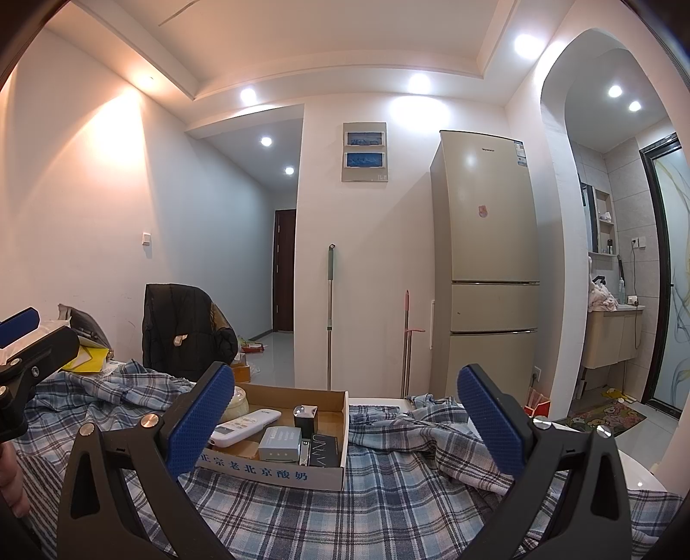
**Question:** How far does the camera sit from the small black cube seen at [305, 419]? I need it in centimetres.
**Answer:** 32.0 cm.

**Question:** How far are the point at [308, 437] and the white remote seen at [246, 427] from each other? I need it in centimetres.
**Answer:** 8.7 cm.

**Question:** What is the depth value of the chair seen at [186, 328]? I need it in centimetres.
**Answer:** 136.6 cm.

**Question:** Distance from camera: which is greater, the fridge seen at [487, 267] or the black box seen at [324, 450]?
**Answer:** The fridge.

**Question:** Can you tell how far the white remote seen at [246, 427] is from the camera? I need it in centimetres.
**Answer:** 28.9 cm.

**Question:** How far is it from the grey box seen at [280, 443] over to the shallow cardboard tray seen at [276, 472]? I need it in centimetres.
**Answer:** 4.9 cm.

